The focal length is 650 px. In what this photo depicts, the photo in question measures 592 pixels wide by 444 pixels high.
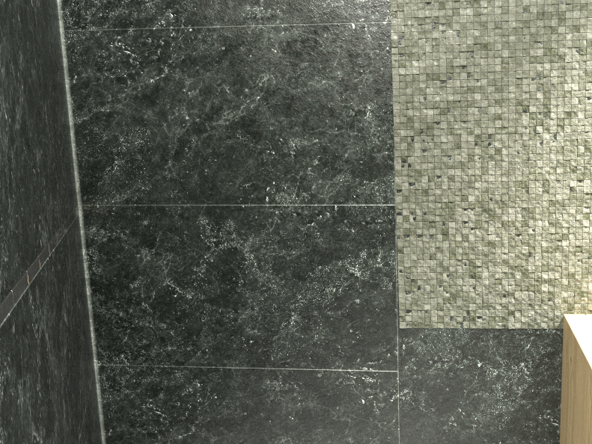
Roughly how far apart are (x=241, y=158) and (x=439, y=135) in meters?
0.63

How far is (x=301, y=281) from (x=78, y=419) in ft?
2.43

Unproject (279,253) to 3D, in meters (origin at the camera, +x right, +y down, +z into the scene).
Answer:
(-0.05, 0.10, 2.14)

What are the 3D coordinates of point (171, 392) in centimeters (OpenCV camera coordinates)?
(-42, 58, 232)

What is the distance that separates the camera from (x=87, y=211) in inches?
89.8

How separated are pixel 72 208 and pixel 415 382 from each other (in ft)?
3.91

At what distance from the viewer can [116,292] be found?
2.30 m

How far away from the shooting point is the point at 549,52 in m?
1.84

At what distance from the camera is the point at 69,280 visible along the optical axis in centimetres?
189

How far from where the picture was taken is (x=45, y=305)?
57.0 inches

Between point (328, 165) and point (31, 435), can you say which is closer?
point (31, 435)

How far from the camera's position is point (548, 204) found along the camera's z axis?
1901 mm

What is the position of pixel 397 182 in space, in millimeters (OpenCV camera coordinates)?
(314, -124, 2007)

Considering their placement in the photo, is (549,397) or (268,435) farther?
(268,435)

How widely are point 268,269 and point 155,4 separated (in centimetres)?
89

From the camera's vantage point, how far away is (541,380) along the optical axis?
1.99m

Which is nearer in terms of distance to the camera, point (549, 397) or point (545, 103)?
point (545, 103)

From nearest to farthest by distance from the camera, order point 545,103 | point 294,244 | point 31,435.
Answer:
1. point 31,435
2. point 545,103
3. point 294,244

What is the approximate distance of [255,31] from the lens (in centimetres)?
205

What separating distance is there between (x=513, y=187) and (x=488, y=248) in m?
0.20

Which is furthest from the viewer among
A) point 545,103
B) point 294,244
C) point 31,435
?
point 294,244

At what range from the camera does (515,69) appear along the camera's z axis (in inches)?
73.5

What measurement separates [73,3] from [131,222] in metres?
0.70
